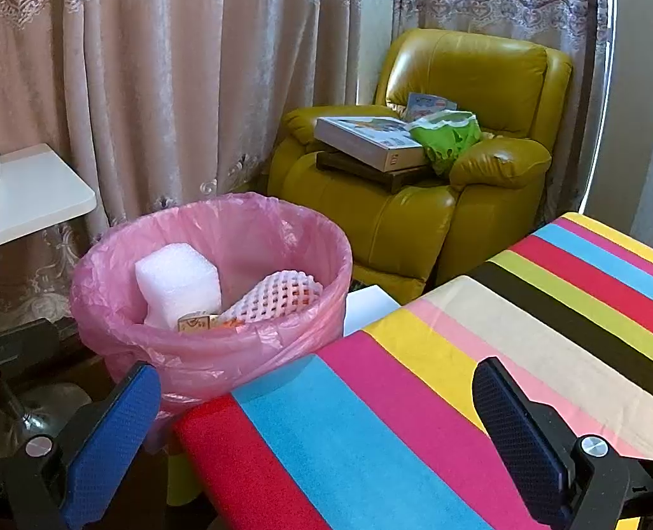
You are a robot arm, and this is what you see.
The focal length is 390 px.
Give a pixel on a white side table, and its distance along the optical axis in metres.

<41, 194>, 0.51 meters

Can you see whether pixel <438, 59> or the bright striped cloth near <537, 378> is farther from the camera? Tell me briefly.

Pixel <438, 59>, by depth.

